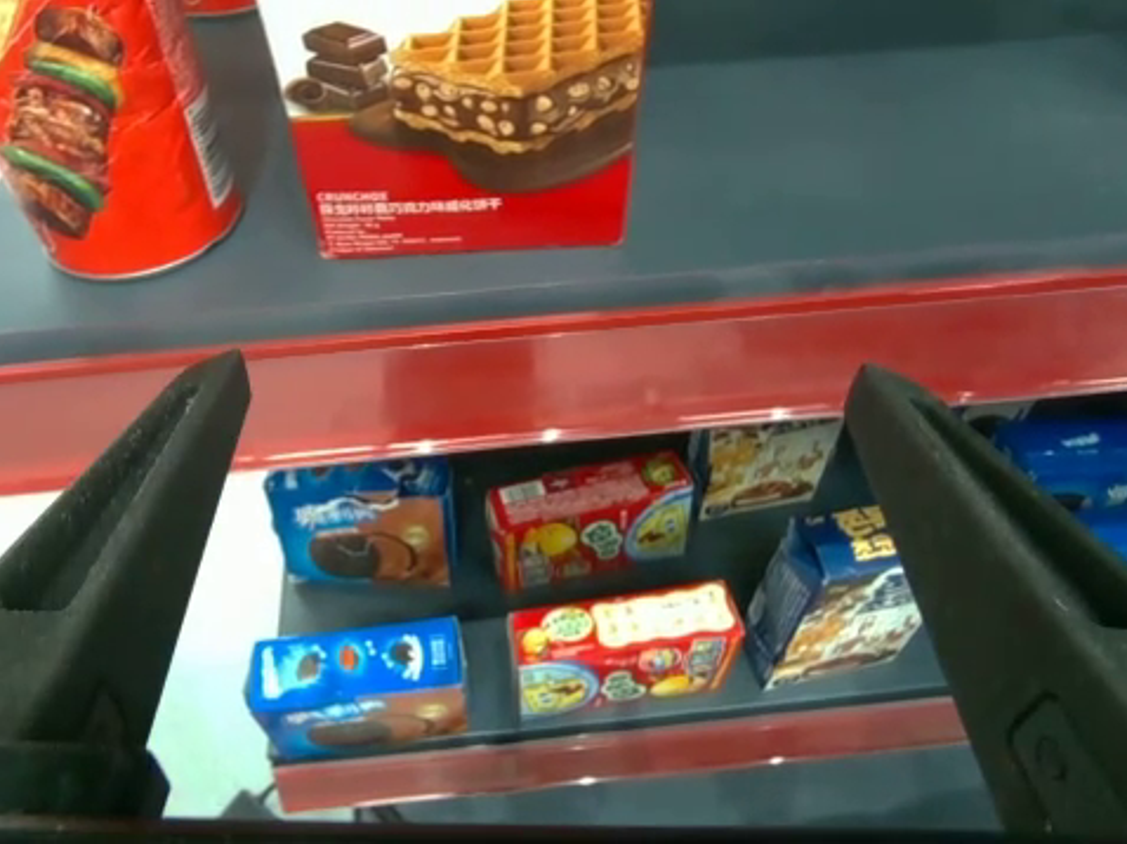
**How long is the red box near x=644, y=644 please? Roughly is fine.**
15 cm

**Work out how far the wafer box near x=463, y=97 is from the camera's viewpoint. Roughly is fine.**
20 cm

